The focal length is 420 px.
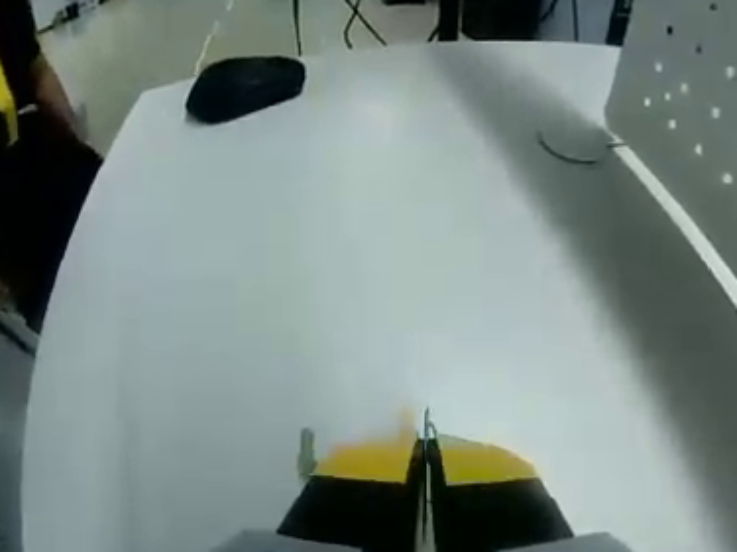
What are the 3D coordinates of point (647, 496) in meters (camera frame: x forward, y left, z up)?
(0.117, -0.103, -0.089)

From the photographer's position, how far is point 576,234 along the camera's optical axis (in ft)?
0.662

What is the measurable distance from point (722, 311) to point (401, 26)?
116.99 inches

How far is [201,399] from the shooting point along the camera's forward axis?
0.521 ft

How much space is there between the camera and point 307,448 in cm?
14.5

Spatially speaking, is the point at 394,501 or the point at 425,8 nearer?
the point at 394,501

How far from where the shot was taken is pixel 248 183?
9.55 inches

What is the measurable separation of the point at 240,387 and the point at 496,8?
8.234ft

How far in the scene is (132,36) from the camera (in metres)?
3.135

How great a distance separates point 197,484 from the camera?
136 millimetres

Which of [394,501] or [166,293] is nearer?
[394,501]

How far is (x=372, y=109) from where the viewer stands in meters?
0.290

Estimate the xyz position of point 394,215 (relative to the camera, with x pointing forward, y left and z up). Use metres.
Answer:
(0.218, -0.013, 0.032)

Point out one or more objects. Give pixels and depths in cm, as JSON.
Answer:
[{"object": "tabletop", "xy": [356, 230], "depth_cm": 21.2}]

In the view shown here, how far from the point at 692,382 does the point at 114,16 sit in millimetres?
6199

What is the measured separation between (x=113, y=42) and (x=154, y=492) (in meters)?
4.606

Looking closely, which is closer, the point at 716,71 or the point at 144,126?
the point at 716,71

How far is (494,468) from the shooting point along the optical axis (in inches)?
3.27
